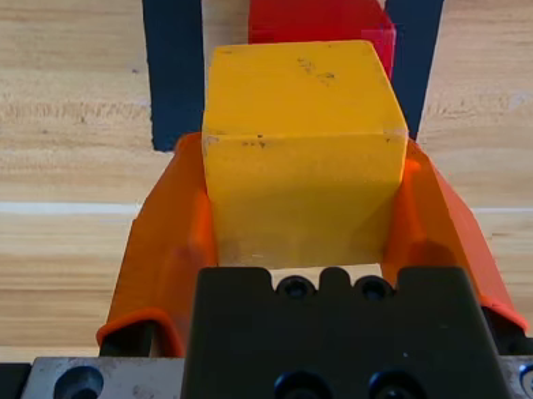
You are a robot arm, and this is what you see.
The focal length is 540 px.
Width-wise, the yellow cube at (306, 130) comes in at 4.2 cm.
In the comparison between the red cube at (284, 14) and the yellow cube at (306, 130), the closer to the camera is the yellow cube.
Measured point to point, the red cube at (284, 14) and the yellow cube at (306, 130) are 5.7 cm apart.
